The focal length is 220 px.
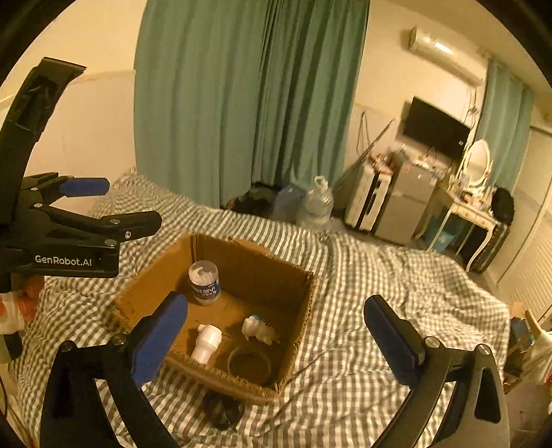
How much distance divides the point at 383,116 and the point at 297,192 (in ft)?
3.711

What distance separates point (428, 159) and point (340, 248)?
6.171ft

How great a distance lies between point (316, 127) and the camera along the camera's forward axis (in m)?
1.944

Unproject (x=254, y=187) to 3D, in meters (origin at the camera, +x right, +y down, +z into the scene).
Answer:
(-0.229, -0.397, 2.340)

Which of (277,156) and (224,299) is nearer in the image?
(224,299)

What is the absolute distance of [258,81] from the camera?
1.780 meters

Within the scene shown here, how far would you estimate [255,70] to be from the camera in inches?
63.90

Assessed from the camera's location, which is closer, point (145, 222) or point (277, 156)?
point (145, 222)

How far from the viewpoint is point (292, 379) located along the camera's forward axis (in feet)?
1.045

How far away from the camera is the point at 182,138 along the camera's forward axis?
1.108 metres

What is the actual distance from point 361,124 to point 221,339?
6.847 ft

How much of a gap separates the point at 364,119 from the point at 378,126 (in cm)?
14.7

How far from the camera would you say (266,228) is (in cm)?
66.6

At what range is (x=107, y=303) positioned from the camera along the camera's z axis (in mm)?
316

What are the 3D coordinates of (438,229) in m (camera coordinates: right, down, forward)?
(1.550, 0.032, 1.653)

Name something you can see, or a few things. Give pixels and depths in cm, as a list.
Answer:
- open cardboard box (304, 313): 30.4 cm
- tape roll (249, 364): 33.3 cm
- small white figurine (259, 328): 36.5 cm
- checked bed cover (400, 284): 52.6 cm

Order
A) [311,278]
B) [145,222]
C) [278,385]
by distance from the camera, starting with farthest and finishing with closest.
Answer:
[311,278] > [278,385] > [145,222]

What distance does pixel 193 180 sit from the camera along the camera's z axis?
135.0 centimetres
